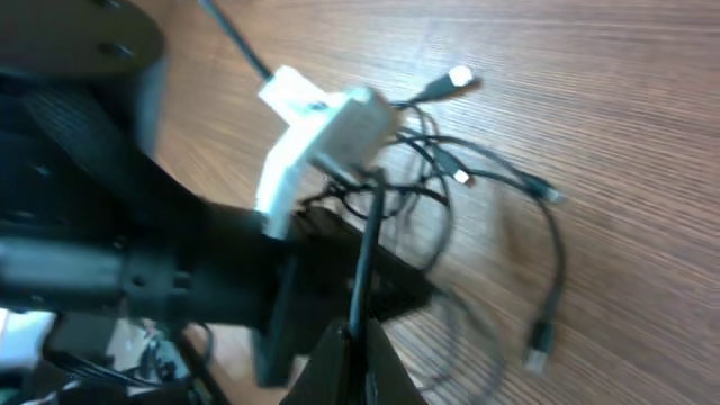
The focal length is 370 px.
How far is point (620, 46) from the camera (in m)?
0.23
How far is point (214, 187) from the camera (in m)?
0.51
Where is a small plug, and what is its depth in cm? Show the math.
Position in the image: (538, 347)
Endpoints: (530, 371), (546, 322)
Size in pixels = √((546 − 530)² + (371 − 322)²) = 52 px
Physical size ≈ 3.4 cm
Depth = focal length × physical size ÷ size in pixels = 370 × 3.4 ÷ 52 = 24.2 cm
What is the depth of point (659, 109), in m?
0.22
